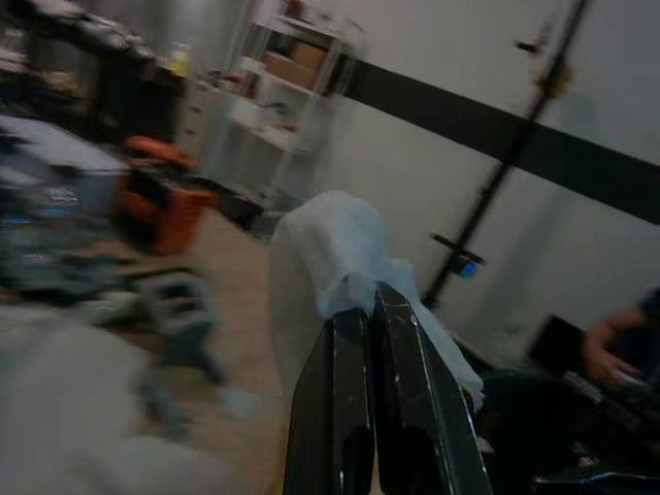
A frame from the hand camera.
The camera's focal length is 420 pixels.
- Along the viewing direction, how far away is the tissue near (336, 242) (mm)? A rough figure will do. Say it as you would aloud.
- One hundred four millimetres.
- Along the viewing direction, how far away is the surface at (435, 359) (mm)? A rough figure will do. Say it as you would aloud.
- Seventy-four millimetres.
- Along the viewing direction, how far away is the surface at (299, 233) (mm)? A rough figure will do. Say it as you would aloud.
- One hundred sixteen millimetres.
- Along the viewing direction, how far away is the surface at (416, 341) (mm)? A rough figure will do. Say it as you would aloud.
- Seventy-seven millimetres.
- Along the viewing direction, how far away is the surface at (331, 353) (mm)? A rough figure will do. Say it as you would aloud.
- Seventy-five millimetres.
